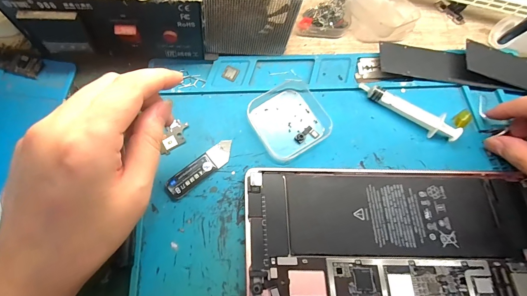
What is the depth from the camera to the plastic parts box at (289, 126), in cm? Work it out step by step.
Edges: (270, 89), (307, 150)
True span parallel to the image plane ≈ 6.5 cm
Span in the image = √((307 - 270)² + (150 - 89)²) = 71 px
Focal length ≈ 290 px
Depth = focal length · true span / span in the image = 290 · 6.5 / 71 = 26.5 cm
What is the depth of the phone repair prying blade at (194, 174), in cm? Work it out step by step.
Edges: (167, 193), (231, 144)
True span parallel to the image plane ≈ 7.0 cm
Span in the image = √((231 - 167)² + (193 - 144)²) = 81 px
Depth = focal length · true span / span in the image = 290 · 7.0 / 81 = 25.1 cm
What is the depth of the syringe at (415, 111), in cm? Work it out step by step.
Edges: (358, 87), (462, 134)
True span parallel to the image plane ≈ 10.4 cm
Span in the image = √((462 - 358)² + (134 - 87)²) = 114 px
Depth = focal length · true span / span in the image = 290 · 10.4 / 114 = 26.5 cm
